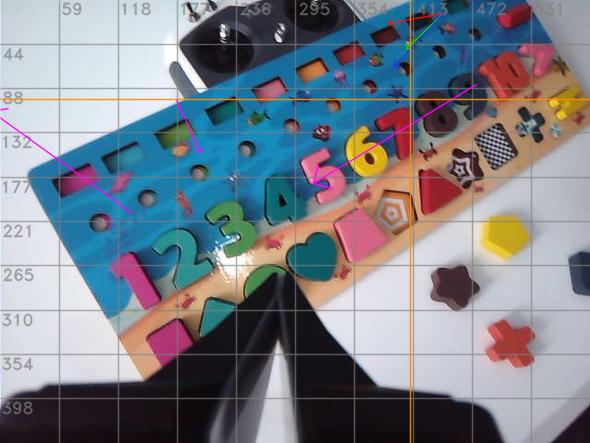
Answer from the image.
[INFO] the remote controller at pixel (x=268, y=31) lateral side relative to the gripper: Left.
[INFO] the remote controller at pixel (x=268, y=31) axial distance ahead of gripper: 0.269 m.
